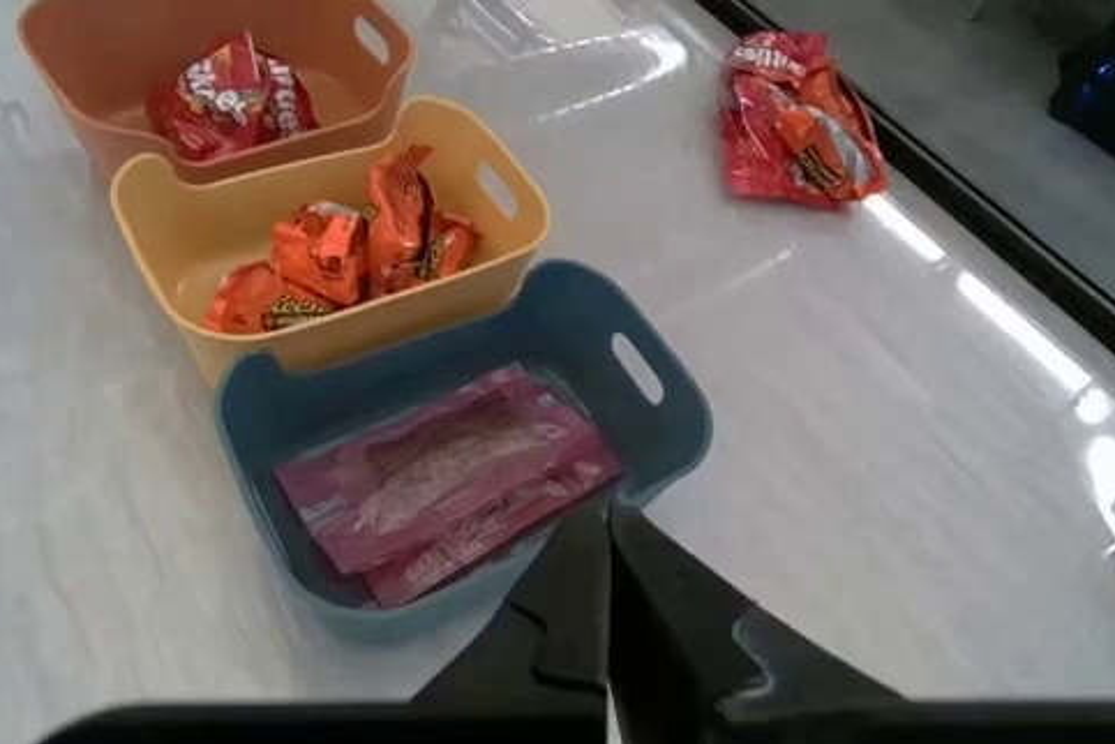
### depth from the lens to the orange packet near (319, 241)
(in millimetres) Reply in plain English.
Estimated at 308 mm.

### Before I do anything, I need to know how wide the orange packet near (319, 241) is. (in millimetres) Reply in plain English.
It measures about 39 mm.

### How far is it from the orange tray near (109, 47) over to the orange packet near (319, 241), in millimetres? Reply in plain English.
It's about 156 mm.

